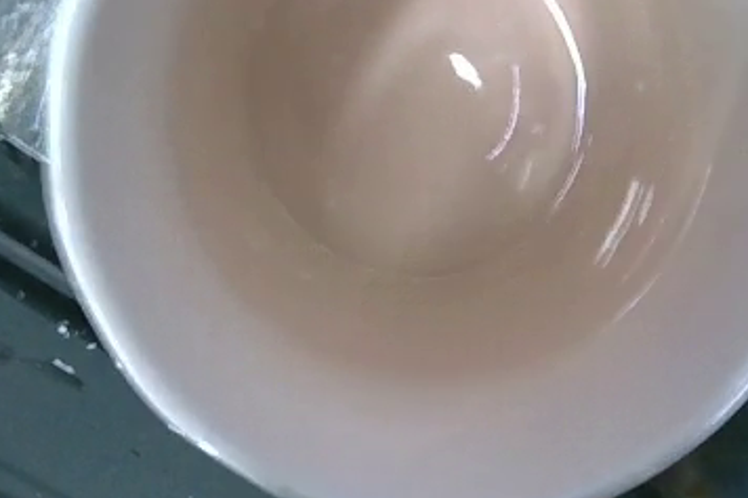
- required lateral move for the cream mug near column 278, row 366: left
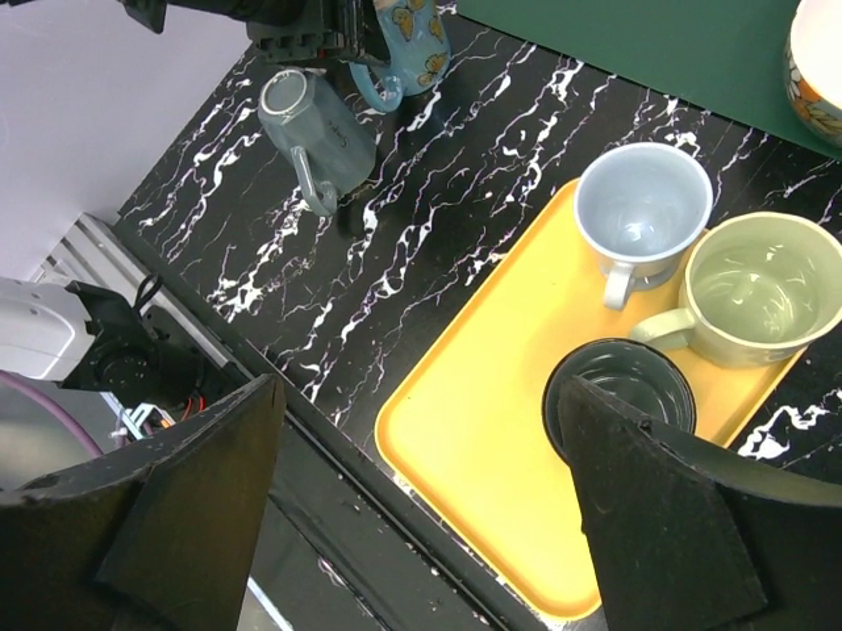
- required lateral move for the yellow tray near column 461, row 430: right
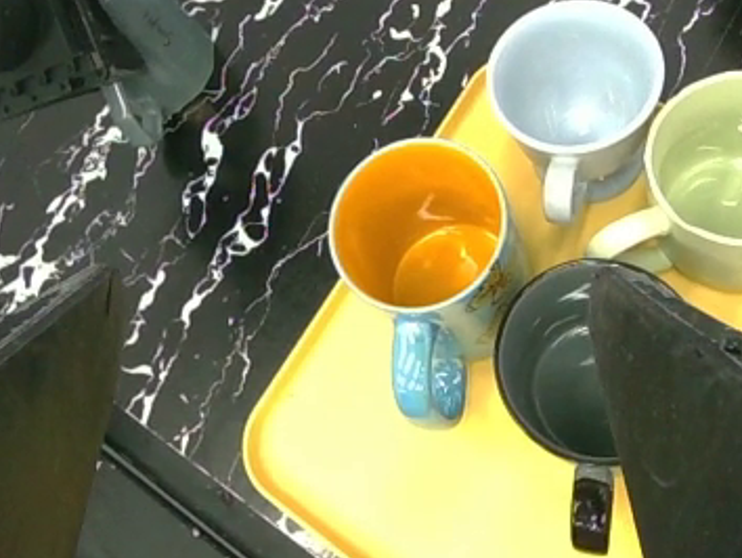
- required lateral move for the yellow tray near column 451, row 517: right
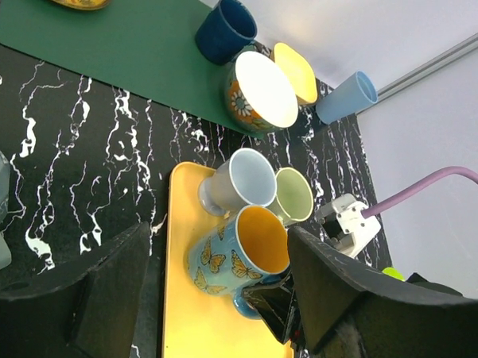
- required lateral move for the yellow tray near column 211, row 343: left
